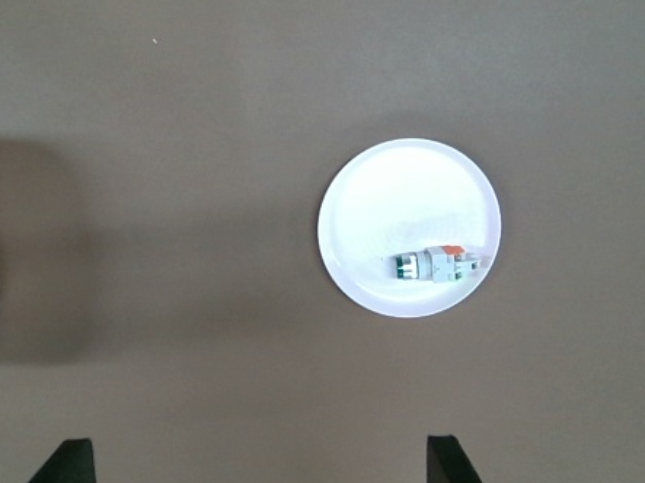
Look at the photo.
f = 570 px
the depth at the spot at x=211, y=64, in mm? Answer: Depth: 566 mm.
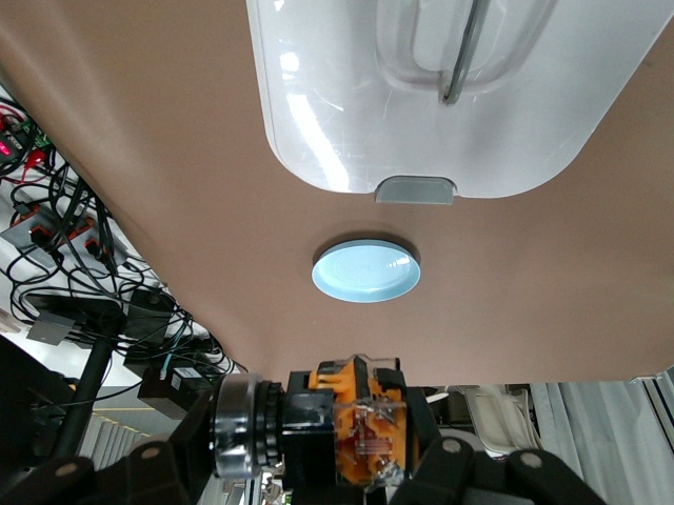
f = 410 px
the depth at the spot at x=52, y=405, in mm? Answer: Depth: 787 mm.
